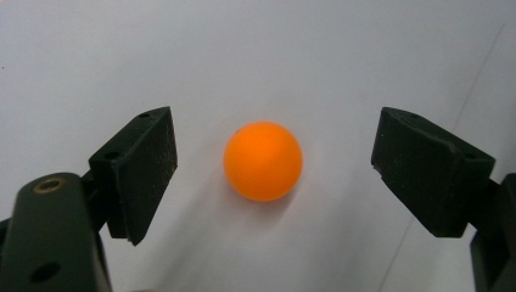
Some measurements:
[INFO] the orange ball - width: 3.7 centimeters
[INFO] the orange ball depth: 11.7 centimeters
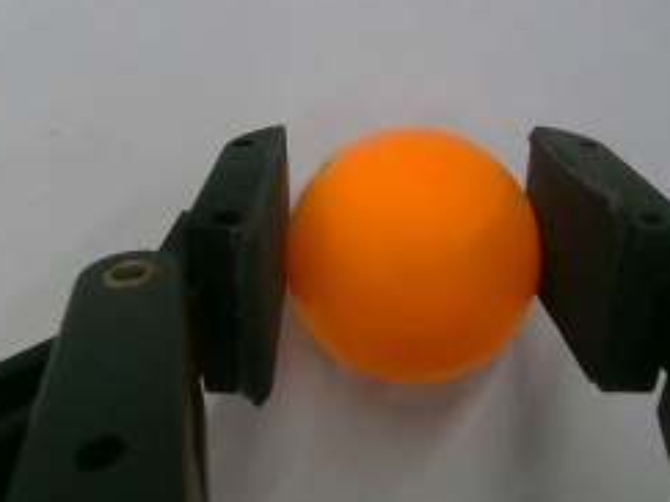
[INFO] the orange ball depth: 8.6 centimeters
